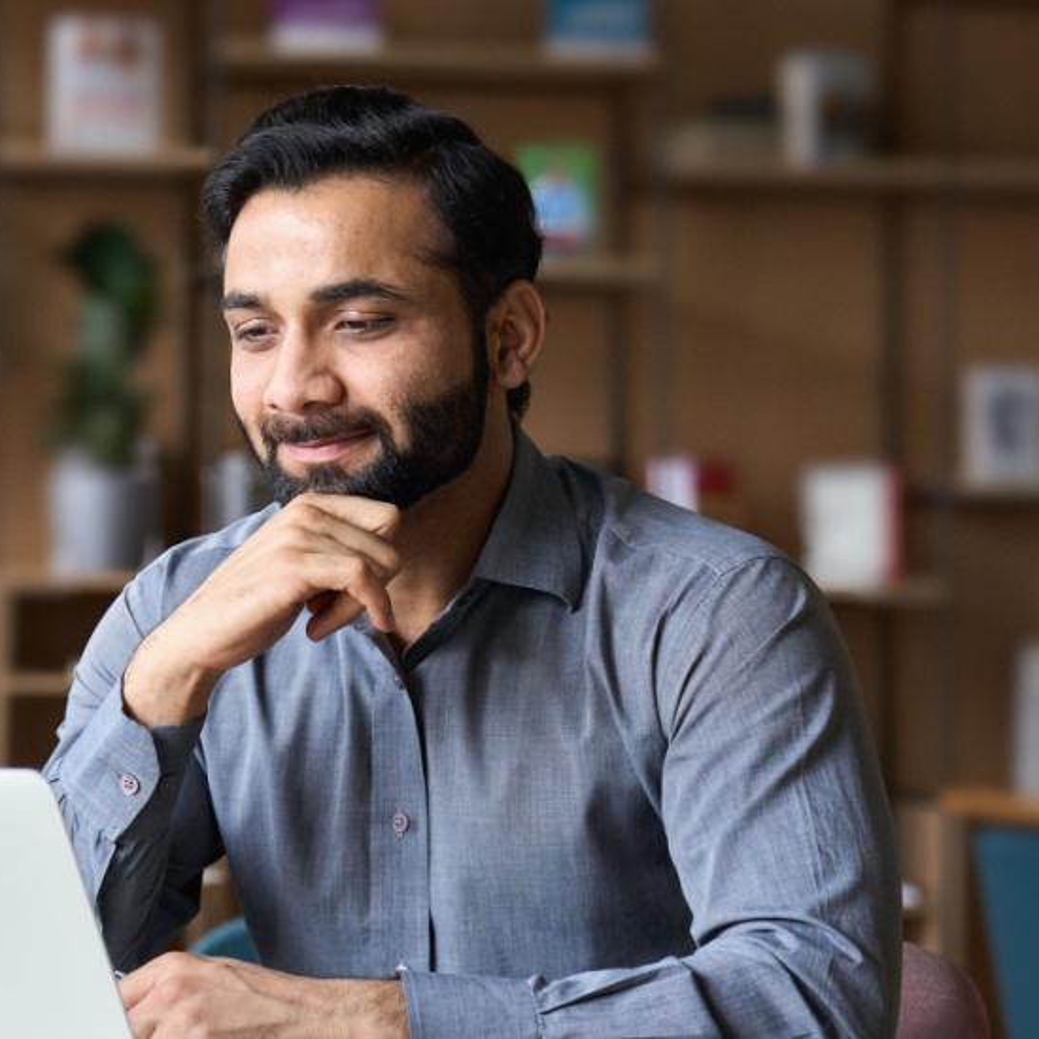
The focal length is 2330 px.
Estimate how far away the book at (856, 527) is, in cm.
453.9
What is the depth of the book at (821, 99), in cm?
455.1
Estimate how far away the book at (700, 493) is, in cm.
448.4
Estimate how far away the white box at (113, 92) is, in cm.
442.2
